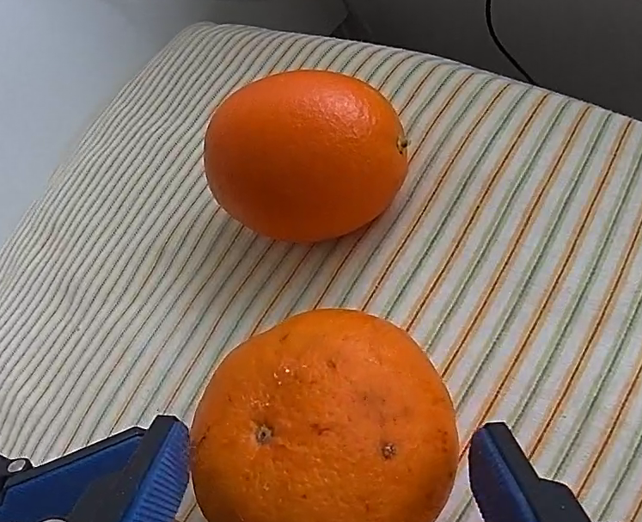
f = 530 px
the spot at [532, 242] depth (from camera): 17 cm
farther from lens, the spot at [635, 404] or the spot at [322, 495]: the spot at [635, 404]
the spot at [401, 486] observed depth: 11 cm
distance from camera to the spot at [155, 117]: 32 cm
the spot at [426, 470]-the spot at [235, 81] closer to camera: the spot at [426, 470]
